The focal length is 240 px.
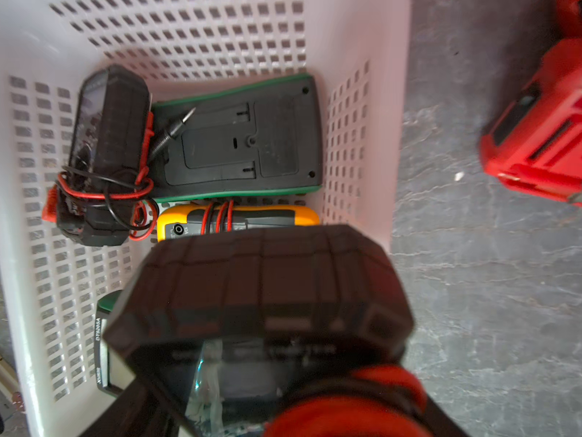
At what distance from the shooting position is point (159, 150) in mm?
194

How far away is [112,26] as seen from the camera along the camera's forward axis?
0.16m

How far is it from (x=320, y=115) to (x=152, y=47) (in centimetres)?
13.6

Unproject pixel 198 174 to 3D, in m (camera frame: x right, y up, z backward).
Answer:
(-0.078, 0.034, -0.201)

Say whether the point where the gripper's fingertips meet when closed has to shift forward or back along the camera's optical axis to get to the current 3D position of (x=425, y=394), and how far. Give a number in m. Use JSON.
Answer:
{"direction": "back", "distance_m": 0.030}

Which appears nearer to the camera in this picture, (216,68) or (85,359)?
(216,68)

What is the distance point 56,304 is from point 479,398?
39.7 cm

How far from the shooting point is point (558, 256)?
0.731ft

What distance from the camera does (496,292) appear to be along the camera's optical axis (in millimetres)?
233

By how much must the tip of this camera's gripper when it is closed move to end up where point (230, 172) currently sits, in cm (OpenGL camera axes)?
(-4.4, 8.5, -10.3)

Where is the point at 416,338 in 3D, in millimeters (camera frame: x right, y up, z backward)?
(120, -108, -250)

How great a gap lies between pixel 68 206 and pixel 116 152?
0.163ft

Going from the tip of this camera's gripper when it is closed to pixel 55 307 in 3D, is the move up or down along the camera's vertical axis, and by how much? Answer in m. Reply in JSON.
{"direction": "down", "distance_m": 0.022}

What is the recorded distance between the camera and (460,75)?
20.6cm

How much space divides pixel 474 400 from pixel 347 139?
0.885 feet

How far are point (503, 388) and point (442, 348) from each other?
0.207ft

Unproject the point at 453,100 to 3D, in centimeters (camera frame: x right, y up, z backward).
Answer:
(13.1, 9.0, -20.9)

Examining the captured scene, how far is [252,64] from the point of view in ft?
0.63

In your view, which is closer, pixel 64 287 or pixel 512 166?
pixel 512 166

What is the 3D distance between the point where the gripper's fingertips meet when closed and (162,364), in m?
0.05

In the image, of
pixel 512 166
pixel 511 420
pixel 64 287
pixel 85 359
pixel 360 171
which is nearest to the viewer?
pixel 360 171

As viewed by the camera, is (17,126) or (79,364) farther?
(79,364)

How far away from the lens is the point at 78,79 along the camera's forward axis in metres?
0.19

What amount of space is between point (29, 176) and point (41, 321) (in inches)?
4.37

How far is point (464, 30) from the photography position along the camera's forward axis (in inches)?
7.86

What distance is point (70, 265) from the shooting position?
20.3cm

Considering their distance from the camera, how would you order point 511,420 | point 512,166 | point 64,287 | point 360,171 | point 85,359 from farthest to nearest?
point 511,420
point 85,359
point 64,287
point 512,166
point 360,171
